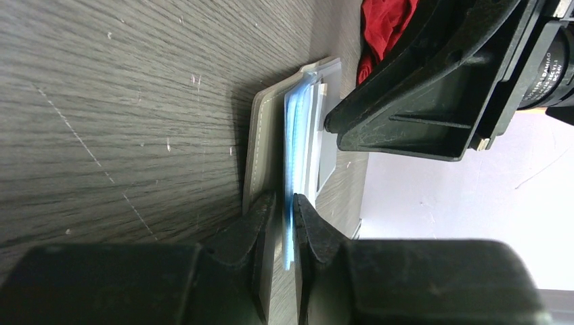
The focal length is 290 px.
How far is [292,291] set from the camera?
0.235m

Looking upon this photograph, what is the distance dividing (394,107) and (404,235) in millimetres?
589

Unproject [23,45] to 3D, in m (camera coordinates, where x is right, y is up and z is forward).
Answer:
(-0.045, 0.020, 0.050)

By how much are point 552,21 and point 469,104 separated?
5.1 centimetres

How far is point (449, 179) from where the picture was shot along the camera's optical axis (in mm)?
639

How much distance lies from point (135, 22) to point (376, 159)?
66.3cm

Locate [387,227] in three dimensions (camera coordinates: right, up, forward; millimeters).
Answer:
(241, -152, 699)

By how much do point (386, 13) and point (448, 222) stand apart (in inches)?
18.86

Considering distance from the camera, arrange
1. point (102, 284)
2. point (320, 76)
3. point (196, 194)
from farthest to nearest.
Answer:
point (320, 76) → point (196, 194) → point (102, 284)

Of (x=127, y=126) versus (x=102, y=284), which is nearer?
(x=102, y=284)

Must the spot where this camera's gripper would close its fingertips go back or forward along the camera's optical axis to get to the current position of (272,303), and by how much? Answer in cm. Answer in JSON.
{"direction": "forward", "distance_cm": 4.4}

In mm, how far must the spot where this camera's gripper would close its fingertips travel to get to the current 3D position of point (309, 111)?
51

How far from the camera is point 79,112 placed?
0.060 m

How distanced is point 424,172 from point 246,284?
0.672m

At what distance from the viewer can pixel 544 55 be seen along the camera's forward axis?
0.519 feet

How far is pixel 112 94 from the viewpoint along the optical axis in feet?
0.218

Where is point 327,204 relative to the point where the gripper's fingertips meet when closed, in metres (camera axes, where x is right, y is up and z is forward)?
(0.045, -0.024, 0.161)

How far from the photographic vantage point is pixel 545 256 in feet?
1.938

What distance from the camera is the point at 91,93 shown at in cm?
6.2

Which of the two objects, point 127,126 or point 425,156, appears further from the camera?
point 425,156

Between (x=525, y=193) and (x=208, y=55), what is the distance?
722 millimetres

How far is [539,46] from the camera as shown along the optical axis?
6.04 inches

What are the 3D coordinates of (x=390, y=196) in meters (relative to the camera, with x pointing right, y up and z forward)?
(0.245, -0.076, 0.686)

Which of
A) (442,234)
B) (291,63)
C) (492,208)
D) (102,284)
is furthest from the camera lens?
(442,234)

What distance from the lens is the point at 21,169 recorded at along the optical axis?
52mm

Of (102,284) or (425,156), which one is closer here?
(102,284)

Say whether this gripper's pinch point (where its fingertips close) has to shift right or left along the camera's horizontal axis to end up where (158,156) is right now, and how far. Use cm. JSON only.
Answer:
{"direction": "left", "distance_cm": 3.4}
